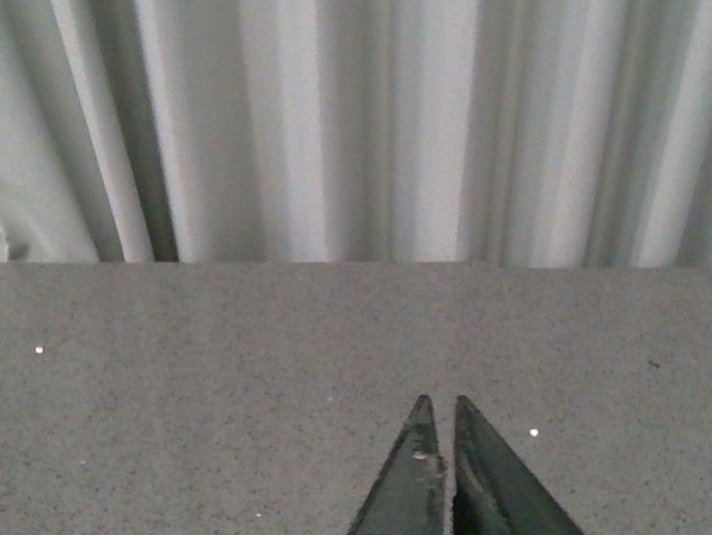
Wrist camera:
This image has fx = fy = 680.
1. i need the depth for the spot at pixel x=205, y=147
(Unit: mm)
Depth: 655 millimeters.
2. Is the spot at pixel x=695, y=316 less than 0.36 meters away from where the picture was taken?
nope
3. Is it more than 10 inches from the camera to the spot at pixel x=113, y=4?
yep
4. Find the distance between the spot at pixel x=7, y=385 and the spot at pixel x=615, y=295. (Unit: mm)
Just about 534 millimeters.
